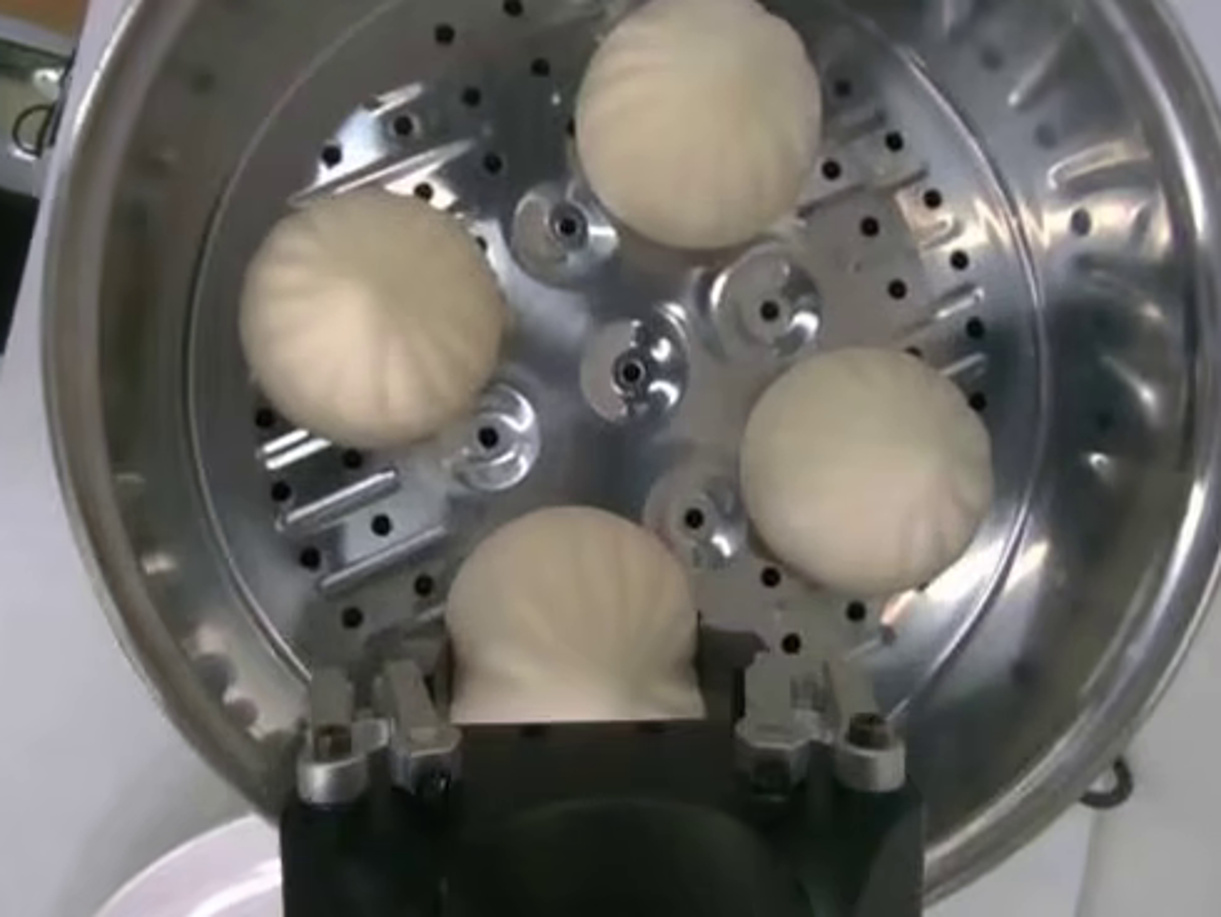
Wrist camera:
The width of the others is 73mm.
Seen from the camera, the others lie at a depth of 218mm.
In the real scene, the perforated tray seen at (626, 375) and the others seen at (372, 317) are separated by 86mm, point to point.
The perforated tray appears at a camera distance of 266mm.
